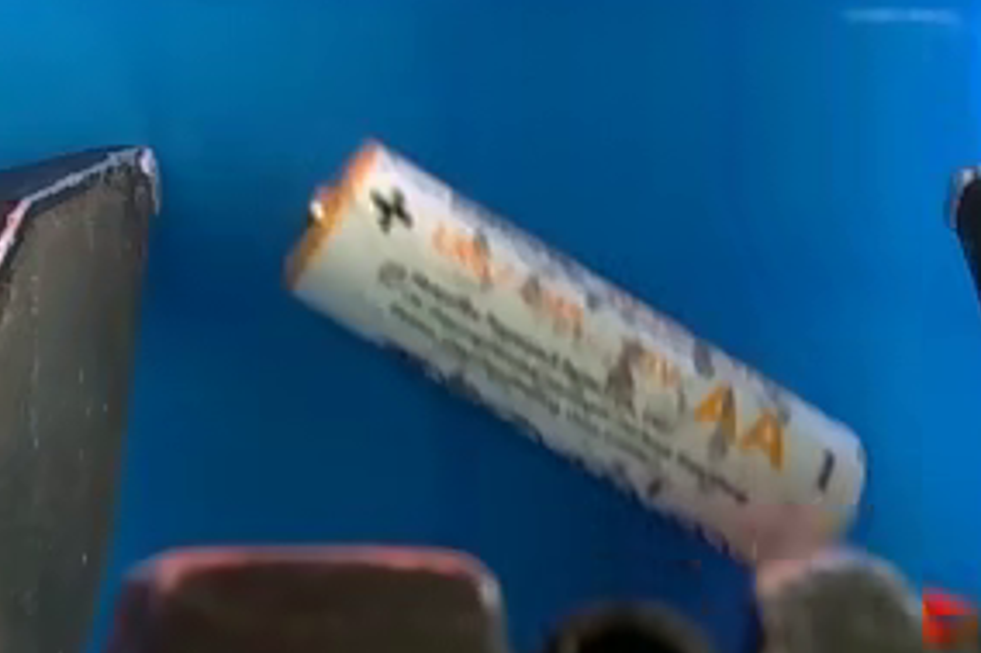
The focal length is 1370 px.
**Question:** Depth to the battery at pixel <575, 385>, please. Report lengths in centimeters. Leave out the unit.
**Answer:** 10.5

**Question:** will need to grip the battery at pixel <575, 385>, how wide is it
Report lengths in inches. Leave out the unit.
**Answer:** 0.5

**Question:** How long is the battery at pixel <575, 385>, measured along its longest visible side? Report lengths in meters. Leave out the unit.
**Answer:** 0.051

